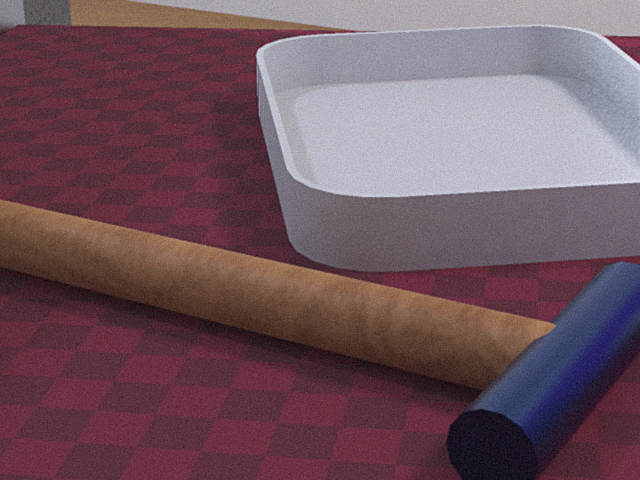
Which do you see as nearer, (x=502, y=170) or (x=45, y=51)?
(x=502, y=170)

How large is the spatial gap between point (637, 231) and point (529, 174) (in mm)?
89

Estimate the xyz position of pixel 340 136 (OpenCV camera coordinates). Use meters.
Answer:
(0.010, -0.049, 0.646)

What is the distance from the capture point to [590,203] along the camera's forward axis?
504 millimetres

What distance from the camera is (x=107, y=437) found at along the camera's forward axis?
400 mm

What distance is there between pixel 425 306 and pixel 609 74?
310 mm

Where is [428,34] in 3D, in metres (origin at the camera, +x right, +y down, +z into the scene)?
(0.058, -0.110, 0.724)

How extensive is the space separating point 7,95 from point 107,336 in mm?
309

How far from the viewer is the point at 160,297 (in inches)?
18.35

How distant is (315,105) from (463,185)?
137mm

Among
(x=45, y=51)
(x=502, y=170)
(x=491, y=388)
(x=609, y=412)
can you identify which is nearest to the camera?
(x=491, y=388)

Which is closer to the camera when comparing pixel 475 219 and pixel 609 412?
pixel 609 412

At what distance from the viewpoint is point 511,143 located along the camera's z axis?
63.1cm

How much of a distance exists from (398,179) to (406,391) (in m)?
0.183

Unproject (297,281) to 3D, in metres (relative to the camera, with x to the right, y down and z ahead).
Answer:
(-0.007, 0.014, 0.441)

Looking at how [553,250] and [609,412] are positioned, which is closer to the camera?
[609,412]

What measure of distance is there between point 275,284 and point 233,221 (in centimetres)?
11.8

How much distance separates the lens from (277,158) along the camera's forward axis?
57.4 centimetres

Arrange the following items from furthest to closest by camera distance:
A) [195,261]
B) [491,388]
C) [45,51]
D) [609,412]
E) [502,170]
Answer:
[45,51]
[502,170]
[195,261]
[609,412]
[491,388]

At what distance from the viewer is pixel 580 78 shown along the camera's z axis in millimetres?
724

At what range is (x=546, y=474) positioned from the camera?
1.235 ft

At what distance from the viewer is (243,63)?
0.783 metres

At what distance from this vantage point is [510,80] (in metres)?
0.728
